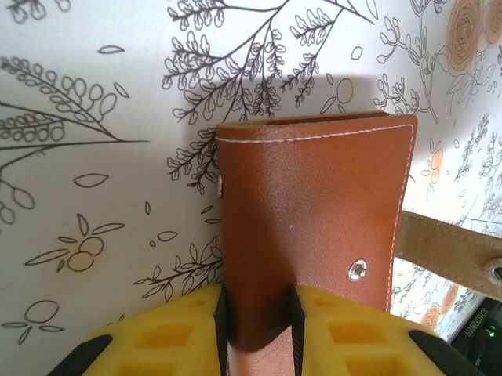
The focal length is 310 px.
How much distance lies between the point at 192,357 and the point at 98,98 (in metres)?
0.06

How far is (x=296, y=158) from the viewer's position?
7.6 centimetres

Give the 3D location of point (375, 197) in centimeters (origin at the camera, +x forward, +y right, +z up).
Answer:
(10.1, 4.0, -0.3)

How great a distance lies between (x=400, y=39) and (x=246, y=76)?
0.08 m

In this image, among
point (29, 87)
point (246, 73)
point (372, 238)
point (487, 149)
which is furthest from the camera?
point (487, 149)

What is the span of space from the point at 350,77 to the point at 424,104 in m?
0.06

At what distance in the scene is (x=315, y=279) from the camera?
0.09 metres

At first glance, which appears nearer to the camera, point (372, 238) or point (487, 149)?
point (372, 238)

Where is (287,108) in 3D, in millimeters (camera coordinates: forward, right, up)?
(94, 10, 25)

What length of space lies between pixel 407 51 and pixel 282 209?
0.321ft

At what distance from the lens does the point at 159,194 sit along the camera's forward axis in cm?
7.6

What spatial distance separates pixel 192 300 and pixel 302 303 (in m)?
0.03

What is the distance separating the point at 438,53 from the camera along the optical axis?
0.14m

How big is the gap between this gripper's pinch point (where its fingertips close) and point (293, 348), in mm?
19

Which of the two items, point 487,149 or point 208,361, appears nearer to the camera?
point 208,361

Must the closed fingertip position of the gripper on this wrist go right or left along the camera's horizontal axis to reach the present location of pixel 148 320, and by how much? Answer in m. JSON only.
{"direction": "left", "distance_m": 0.026}

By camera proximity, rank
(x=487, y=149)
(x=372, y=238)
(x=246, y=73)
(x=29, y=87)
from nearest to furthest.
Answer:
(x=29, y=87), (x=246, y=73), (x=372, y=238), (x=487, y=149)

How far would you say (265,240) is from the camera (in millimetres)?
78

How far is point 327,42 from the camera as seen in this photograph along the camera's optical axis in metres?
0.10

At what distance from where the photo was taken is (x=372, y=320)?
6.9cm

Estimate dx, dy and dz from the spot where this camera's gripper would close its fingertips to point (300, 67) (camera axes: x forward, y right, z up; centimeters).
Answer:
(0.0, 1.3, 7.2)

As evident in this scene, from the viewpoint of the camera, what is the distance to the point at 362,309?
73 millimetres

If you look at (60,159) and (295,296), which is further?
(295,296)

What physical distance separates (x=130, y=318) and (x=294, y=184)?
5.1 cm

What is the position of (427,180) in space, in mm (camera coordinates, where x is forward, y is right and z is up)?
(169, 97, 4)

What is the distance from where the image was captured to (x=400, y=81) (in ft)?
0.42

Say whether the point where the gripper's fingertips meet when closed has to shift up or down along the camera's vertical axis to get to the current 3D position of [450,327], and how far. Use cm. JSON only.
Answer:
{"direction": "down", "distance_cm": 9.1}
